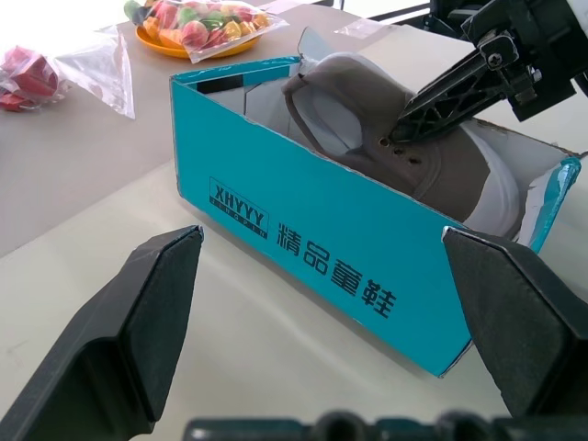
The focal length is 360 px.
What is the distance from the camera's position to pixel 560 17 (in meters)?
0.167

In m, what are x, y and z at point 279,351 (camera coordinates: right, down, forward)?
(-0.008, 0.077, 0.220)

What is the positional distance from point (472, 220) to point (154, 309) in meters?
0.200

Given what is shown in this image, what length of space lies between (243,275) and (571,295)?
0.214 meters

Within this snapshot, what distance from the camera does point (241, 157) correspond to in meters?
0.216

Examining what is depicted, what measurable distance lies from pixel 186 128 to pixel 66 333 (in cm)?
19.9

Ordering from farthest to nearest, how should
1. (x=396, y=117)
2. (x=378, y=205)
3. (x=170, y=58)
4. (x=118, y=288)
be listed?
1. (x=170, y=58)
2. (x=396, y=117)
3. (x=378, y=205)
4. (x=118, y=288)

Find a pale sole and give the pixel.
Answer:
(498,195)

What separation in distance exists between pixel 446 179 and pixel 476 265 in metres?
0.170

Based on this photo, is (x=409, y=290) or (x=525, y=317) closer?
(x=525, y=317)

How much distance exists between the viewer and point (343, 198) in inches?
7.09

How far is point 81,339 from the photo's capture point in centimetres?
5.8

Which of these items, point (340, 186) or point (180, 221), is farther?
point (180, 221)

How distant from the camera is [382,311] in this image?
0.657 ft

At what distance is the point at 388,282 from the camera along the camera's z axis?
0.187 meters

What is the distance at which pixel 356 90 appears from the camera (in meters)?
0.244

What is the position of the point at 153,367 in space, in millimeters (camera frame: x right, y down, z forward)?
(-26, 27, 68)

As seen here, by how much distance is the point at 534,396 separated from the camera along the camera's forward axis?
0.065 metres
